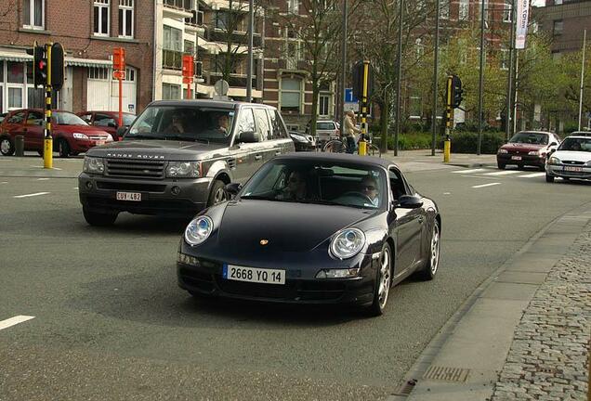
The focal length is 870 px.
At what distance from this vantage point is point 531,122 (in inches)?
2894

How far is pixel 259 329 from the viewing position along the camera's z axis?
21.9ft

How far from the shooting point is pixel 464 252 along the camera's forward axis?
38.0ft

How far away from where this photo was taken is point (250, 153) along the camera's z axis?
13180mm

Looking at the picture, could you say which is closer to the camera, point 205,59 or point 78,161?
point 78,161

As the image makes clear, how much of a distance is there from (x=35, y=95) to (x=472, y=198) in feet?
100

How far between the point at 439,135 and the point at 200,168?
5351 centimetres

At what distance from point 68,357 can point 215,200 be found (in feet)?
21.1

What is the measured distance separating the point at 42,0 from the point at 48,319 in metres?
41.6

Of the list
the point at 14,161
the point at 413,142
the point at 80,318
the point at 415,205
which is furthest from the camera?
the point at 413,142

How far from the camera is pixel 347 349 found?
245 inches

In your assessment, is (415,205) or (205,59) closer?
(415,205)

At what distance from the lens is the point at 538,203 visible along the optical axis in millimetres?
20000

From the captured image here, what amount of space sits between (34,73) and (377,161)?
1666 cm

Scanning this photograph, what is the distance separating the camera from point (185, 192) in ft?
37.9

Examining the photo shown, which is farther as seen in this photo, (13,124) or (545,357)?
(13,124)

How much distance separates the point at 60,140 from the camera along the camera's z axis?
3097 centimetres

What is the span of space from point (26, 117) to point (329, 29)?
21196 mm

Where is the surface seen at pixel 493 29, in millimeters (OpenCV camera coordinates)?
(16568, -14318, 72938)

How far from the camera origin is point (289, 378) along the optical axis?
5410 millimetres

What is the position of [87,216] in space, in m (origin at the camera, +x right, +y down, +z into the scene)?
(-2.92, 0.23, 12.30)

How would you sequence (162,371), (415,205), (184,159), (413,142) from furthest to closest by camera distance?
(413,142), (184,159), (415,205), (162,371)

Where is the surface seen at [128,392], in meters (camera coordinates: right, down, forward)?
(-0.95, 1.10, 5.00)
